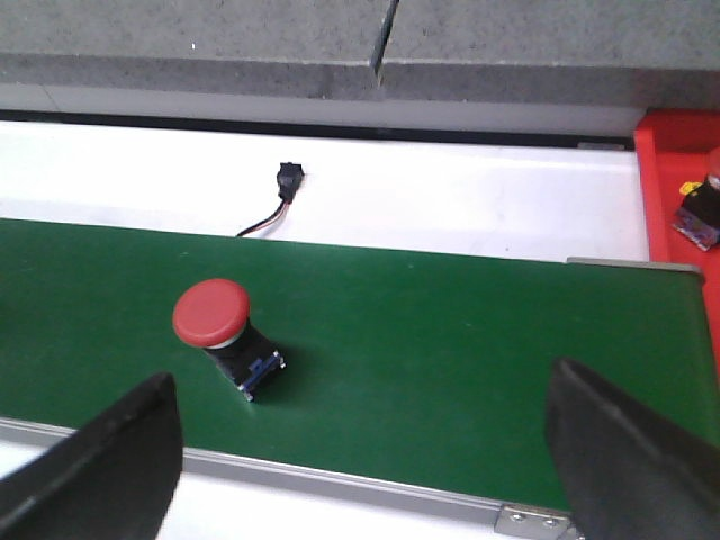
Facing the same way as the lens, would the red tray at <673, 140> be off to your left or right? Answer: Right.
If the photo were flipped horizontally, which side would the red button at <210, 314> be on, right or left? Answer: Right.
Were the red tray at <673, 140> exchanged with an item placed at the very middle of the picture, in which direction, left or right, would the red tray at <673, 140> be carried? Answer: Left.
